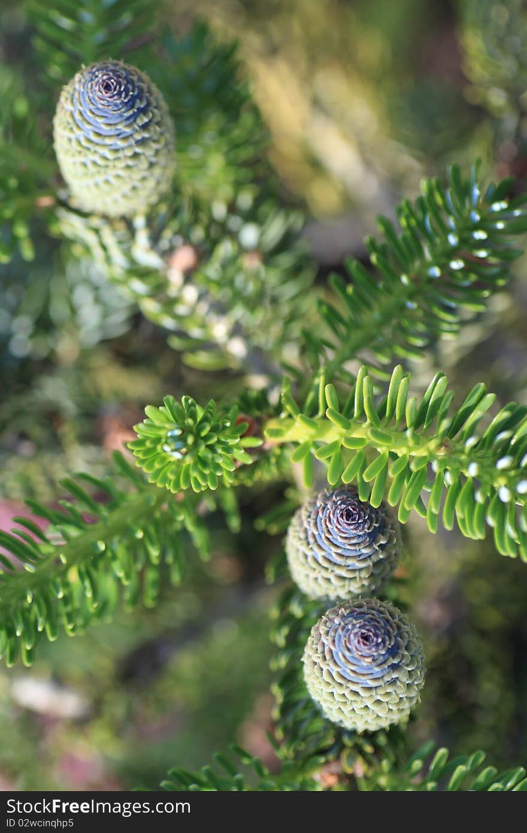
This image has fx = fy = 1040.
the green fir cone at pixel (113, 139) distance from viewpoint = 12 inches.
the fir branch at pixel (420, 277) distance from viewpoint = 13 inches.
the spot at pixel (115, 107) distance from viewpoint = 12 inches.
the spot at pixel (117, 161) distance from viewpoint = 12 inches.
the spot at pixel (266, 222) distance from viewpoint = 15 inches.
